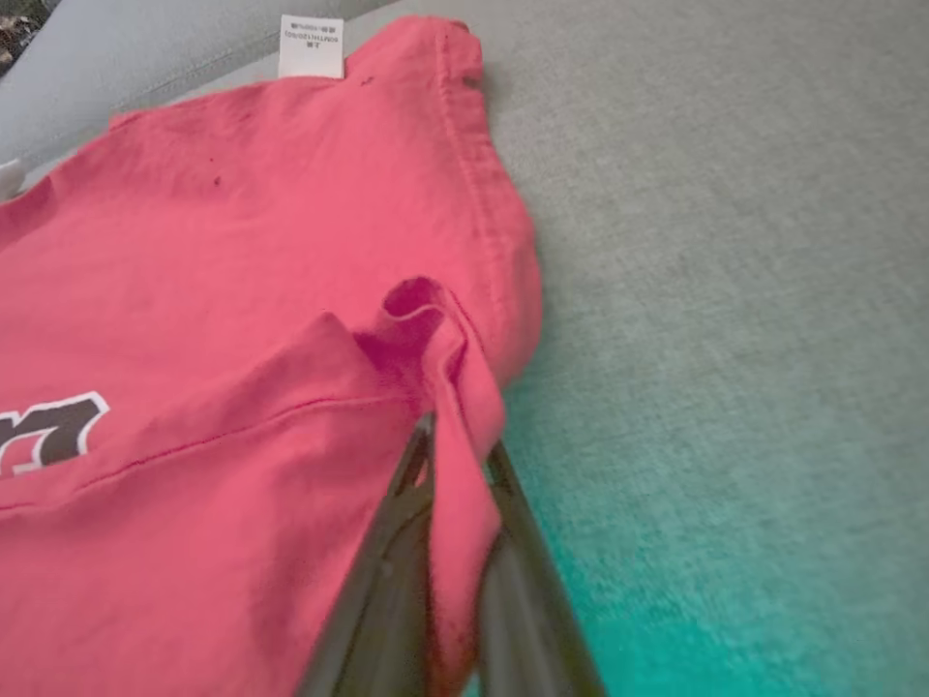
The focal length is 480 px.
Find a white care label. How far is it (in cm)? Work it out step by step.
Position in the image: (309, 49)
Opposite edges: (279, 45), (343, 47)
Size in the image = sqrt((343 - 279)^2 + (47 - 45)^2) = 64 px
Real size ≈ 2.7 cm
Depth = focal length * real size / size in the image = 480 * 2.7 / 64 = 20.2 cm
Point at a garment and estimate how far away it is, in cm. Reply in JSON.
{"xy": [150, 371], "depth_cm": 14.6}
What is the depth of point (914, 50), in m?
0.144
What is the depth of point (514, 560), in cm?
6.7
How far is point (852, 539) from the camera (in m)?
0.091
